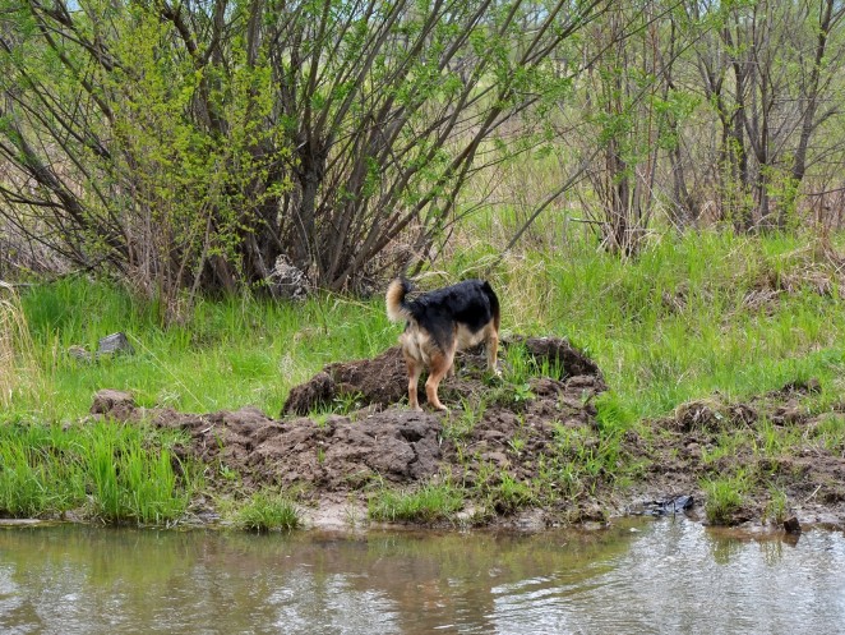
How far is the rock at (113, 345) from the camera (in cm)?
2040.6
